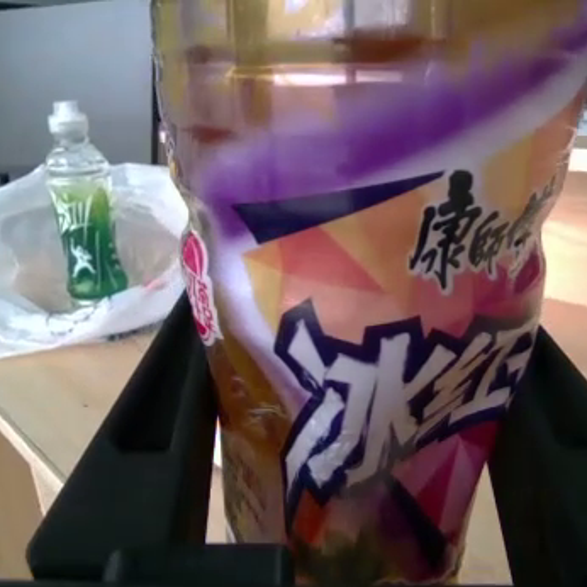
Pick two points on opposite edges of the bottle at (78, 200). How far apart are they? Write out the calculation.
True span ≈ 6.5 cm
Edges: (52, 205), (111, 196)
Span in the image = √((111 − 52)² + (205 − 196)²) = 60 px
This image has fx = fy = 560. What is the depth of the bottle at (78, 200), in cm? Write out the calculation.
Distance = focal length × true span / span in the image = 560 × 6.5 / 60 = 60.7 cm
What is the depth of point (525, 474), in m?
0.09
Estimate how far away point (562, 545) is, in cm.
7.5
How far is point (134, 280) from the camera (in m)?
0.71
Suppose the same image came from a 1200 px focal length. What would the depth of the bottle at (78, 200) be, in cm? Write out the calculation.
Distance = focal length × true span / span in the image = 1200 × 6.5 / 60 = 130.0 cm
